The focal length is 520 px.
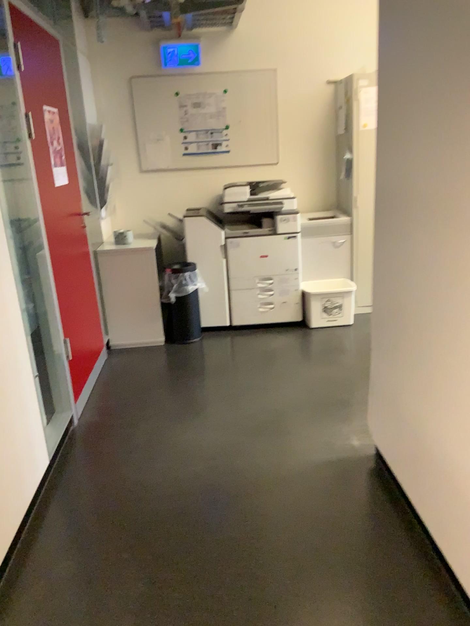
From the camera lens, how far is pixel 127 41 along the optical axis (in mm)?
4203

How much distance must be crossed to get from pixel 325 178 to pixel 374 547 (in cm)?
344

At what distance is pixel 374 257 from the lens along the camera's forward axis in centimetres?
200

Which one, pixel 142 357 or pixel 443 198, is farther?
pixel 142 357

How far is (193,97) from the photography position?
4363 mm

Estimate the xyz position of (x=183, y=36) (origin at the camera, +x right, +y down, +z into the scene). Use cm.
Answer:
(-41, -221, 425)

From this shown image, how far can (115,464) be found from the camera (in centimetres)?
247

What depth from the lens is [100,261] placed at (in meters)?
3.88

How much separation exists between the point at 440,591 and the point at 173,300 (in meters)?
2.68

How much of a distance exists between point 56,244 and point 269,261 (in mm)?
1756

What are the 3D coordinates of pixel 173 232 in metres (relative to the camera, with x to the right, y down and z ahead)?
(-0.53, -0.65, 4.57)

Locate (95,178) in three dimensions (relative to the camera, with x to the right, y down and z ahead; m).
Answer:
(-1.07, -0.99, 4.03)

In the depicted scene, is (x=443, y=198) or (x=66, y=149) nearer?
(x=443, y=198)

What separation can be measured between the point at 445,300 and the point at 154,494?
4.75 ft

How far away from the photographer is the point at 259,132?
4.47 metres

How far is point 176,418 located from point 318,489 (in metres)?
0.98

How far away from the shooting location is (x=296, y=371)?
11.1 feet

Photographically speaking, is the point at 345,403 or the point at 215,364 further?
the point at 215,364

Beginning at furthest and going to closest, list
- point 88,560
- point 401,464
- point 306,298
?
point 306,298 → point 401,464 → point 88,560

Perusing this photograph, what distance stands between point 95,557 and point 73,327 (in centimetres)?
137

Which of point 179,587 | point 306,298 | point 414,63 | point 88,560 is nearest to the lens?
point 414,63

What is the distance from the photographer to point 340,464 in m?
2.36

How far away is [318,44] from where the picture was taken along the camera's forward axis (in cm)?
432
